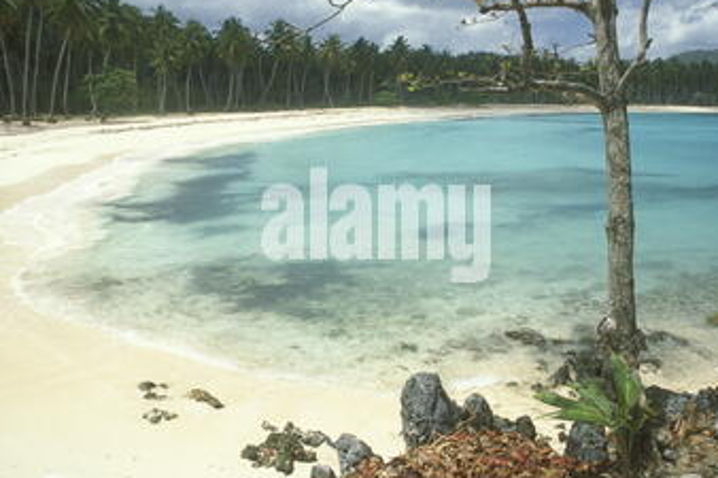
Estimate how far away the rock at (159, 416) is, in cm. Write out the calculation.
Edge pixels: (142, 415), (178, 415)
Actual span ≈ 33.5 cm
Apparent span = 178 - 142 = 36 px
Focal length ≈ 620 px
Distance = focal length × actual span / apparent span = 620 × 33.5 / 36 = 576.9 cm
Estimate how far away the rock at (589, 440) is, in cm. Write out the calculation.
Edge pixels: (565, 443), (607, 443)
Actual span ≈ 28.0 cm
Apparent span = 607 - 565 = 42 px
Distance = focal length × actual span / apparent span = 620 × 28.0 / 42 = 413.3 cm
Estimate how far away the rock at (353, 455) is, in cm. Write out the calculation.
Edge pixels: (340, 472), (374, 452)
Actual span ≈ 29.0 cm
Apparent span = √((374 - 340)² + (472 - 452)²) = 39 px
Distance = focal length × actual span / apparent span = 620 × 29.0 / 39 = 461.0 cm
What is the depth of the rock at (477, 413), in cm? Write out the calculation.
Edge pixels: (478, 393), (478, 429)
Actual span ≈ 28.8 cm
Apparent span = 429 - 393 = 36 px
Distance = focal length × actual span / apparent span = 620 × 28.8 / 36 = 496.0 cm
